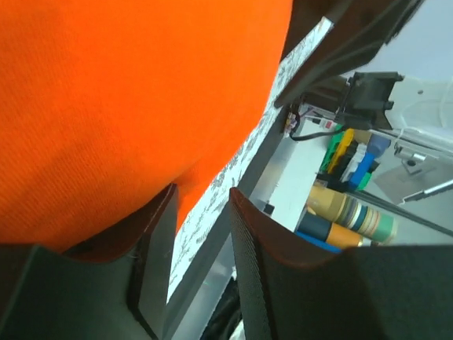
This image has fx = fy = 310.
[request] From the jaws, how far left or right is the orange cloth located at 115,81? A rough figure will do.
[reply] 2 centimeters to the left
